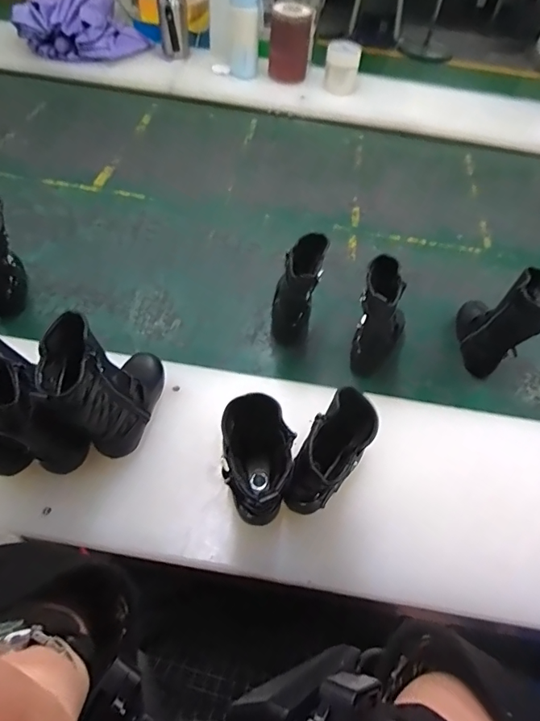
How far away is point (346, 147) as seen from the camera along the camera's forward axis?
3.623ft

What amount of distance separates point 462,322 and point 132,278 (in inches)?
22.36

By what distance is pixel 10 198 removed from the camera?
85.9cm

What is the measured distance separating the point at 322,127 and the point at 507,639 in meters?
1.13

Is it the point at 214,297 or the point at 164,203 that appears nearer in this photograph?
the point at 214,297

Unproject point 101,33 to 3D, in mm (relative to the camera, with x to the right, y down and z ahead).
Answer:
(-437, -853, 1185)

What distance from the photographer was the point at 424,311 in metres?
0.77

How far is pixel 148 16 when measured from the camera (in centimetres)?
133.4

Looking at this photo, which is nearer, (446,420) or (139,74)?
(446,420)

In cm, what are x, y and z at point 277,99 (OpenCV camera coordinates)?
(2.1, -67.4, 115.9)

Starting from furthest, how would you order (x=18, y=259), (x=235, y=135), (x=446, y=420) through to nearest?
(x=235, y=135) → (x=18, y=259) → (x=446, y=420)

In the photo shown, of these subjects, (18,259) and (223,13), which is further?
(223,13)

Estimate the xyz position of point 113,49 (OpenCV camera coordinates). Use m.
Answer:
(-0.409, -0.813, 1.188)

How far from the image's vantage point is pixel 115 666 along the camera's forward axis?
0.648 feet

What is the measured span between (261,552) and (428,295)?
0.53 meters

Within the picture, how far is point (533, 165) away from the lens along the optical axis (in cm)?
110.8

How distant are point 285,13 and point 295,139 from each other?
0.950ft

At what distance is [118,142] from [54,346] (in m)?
0.89

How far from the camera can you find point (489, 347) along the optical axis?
0.65 m

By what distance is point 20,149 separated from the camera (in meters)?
1.03

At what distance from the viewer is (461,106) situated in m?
1.21

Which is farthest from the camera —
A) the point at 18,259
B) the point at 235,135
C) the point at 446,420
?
the point at 235,135

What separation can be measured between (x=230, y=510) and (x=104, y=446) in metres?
0.15
